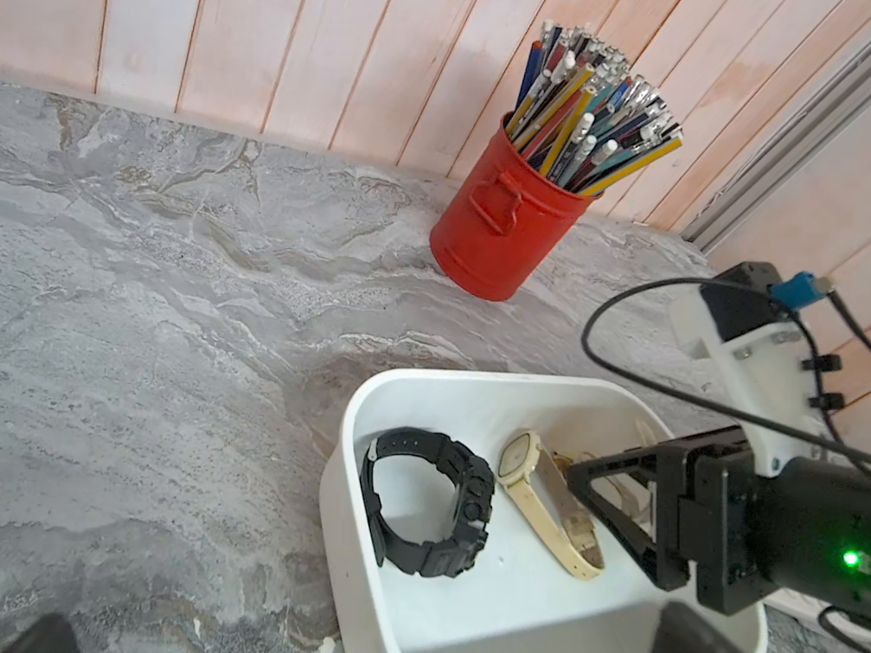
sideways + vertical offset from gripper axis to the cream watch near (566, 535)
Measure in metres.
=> right by 0.126 m, down by 0.198 m
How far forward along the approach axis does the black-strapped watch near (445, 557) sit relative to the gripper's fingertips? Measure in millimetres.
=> around 143 mm
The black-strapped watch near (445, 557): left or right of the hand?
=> right
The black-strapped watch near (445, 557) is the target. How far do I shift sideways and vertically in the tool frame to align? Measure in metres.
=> right by 0.040 m, down by 0.149 m
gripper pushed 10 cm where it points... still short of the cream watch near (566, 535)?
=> yes
